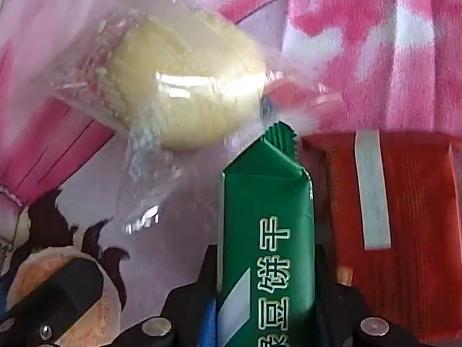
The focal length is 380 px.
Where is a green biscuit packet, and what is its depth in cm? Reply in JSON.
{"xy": [265, 321], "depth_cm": 8.9}
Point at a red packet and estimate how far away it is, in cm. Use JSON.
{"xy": [397, 235], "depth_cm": 10.1}
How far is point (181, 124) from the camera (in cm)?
11.0
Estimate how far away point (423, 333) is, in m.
0.093
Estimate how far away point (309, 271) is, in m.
0.092
